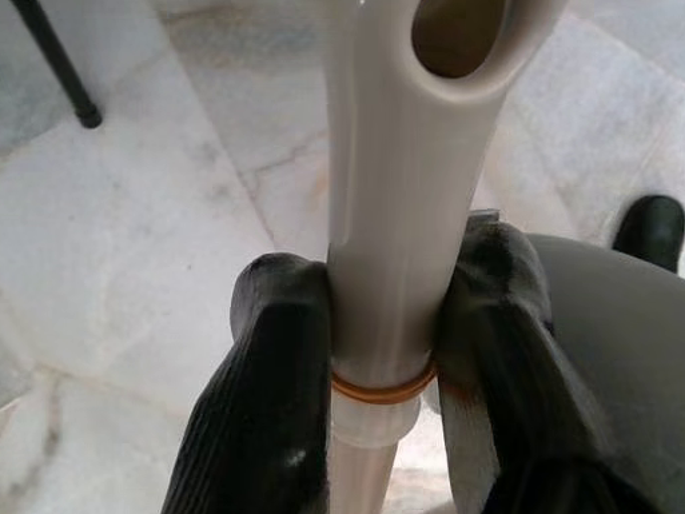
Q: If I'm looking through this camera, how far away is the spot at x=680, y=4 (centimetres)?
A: Around 58.3cm
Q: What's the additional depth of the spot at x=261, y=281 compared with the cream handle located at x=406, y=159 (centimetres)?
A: Around 2.3cm
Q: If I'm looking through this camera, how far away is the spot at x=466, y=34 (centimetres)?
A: Around 6.2cm
